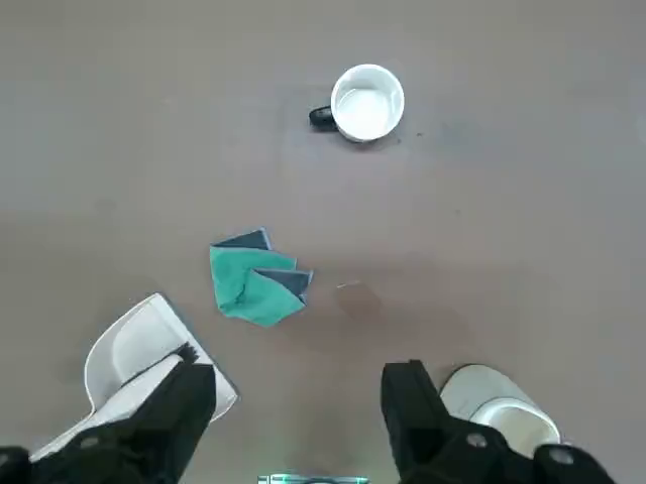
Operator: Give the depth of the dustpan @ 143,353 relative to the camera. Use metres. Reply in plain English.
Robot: The camera depth at the dustpan @ 143,353 is 0.65 m.
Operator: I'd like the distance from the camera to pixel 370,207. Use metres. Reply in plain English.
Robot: The camera's distance to pixel 370,207 comes out to 0.62 m.
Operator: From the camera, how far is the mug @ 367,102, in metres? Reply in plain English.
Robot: The camera is separated from the mug @ 367,102 by 0.58 m.
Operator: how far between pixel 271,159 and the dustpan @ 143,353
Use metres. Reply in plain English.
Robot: Going straight from pixel 271,159 to the dustpan @ 143,353 covers 0.39 m.
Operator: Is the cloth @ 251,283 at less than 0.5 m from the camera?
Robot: No
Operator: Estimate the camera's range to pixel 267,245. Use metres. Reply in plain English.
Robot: Along the camera's viewing axis, pixel 267,245 is 0.62 m out.
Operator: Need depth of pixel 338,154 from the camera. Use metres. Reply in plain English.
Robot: Pixel 338,154 lies at roughly 0.60 m from the camera.
